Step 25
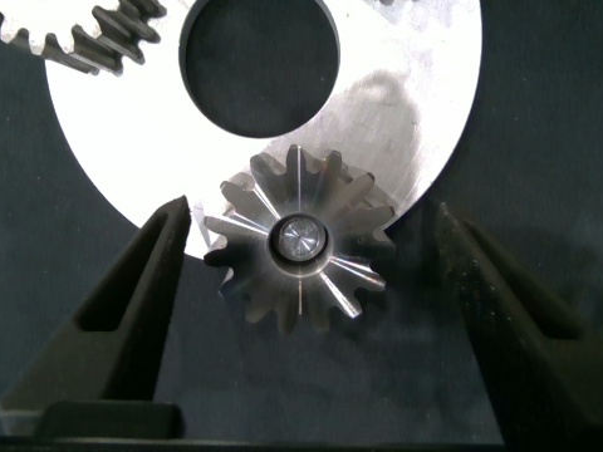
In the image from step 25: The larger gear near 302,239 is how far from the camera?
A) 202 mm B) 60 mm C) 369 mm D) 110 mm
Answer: D) 110 mm
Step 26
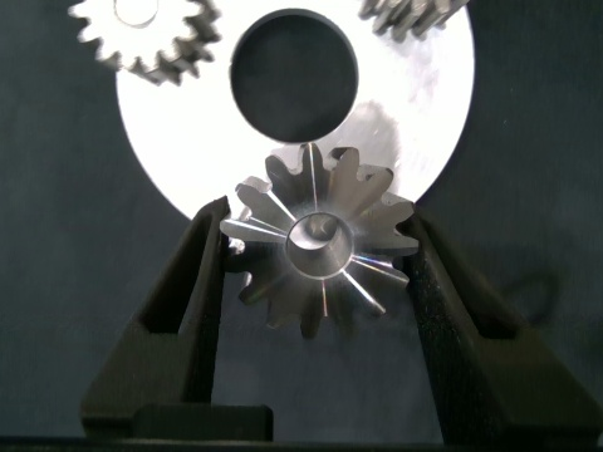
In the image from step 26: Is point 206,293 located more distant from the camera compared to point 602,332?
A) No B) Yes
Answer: A) No
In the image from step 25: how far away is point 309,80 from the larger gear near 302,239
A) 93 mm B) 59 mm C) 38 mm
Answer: B) 59 mm
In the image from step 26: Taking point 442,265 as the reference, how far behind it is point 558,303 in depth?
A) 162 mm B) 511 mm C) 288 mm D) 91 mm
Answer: D) 91 mm
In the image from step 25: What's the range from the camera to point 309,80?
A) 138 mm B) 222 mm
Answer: A) 138 mm
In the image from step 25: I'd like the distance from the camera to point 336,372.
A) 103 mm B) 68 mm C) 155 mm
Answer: C) 155 mm
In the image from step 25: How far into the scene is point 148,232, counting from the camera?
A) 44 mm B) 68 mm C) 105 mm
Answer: C) 105 mm
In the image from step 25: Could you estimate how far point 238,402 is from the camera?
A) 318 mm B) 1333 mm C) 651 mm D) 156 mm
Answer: D) 156 mm
